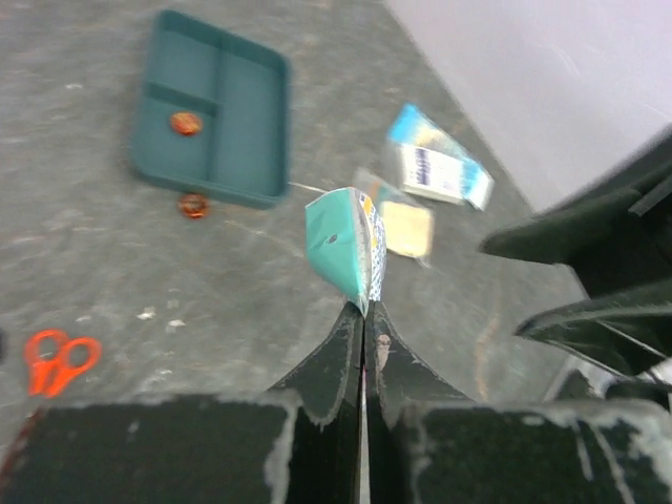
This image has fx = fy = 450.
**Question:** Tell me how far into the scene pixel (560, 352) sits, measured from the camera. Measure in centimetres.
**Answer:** about 63.6 cm

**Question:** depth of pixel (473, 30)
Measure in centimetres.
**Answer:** about 72.4 cm

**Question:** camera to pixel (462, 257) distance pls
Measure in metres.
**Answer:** about 0.617 m

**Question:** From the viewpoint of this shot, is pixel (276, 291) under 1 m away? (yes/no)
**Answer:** yes

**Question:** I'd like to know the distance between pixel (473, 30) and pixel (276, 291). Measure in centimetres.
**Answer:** about 55.6 cm

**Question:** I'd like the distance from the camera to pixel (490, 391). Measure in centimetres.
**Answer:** about 54.5 cm

